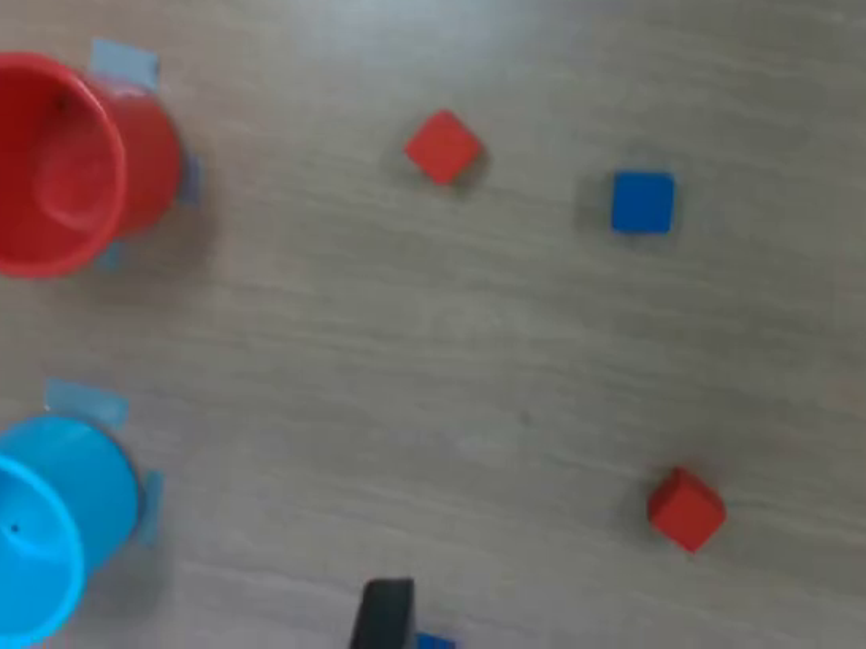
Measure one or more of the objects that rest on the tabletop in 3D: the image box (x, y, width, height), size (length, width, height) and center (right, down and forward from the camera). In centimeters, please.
1. red cube: [649, 468, 77, 84]; [2.8, 2.8, 2.5]; [12.1, 8.6, 46.5] cm

